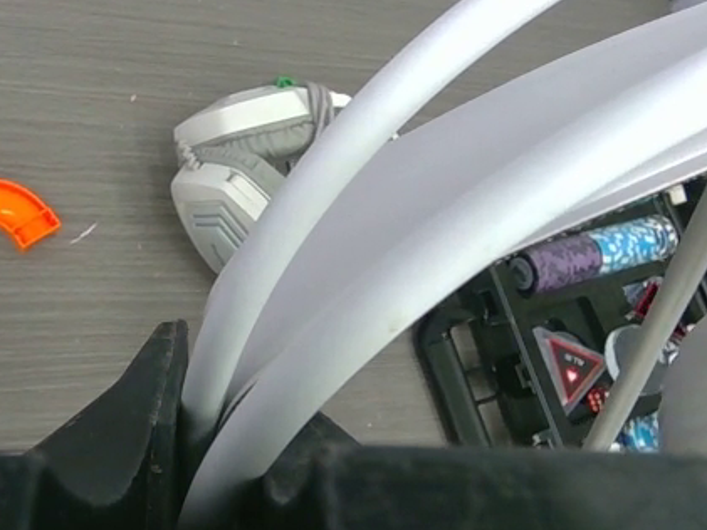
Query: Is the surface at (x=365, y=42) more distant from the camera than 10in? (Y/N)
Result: Y.
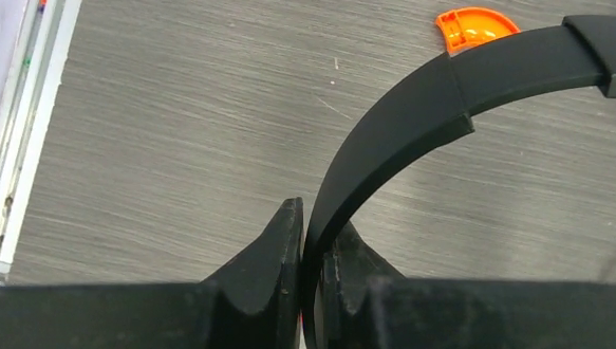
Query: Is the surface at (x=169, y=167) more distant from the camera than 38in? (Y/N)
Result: N.
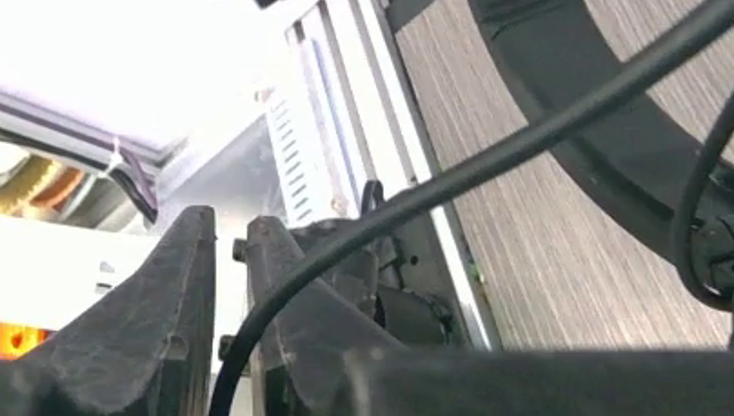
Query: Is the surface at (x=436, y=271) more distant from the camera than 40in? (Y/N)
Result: N.
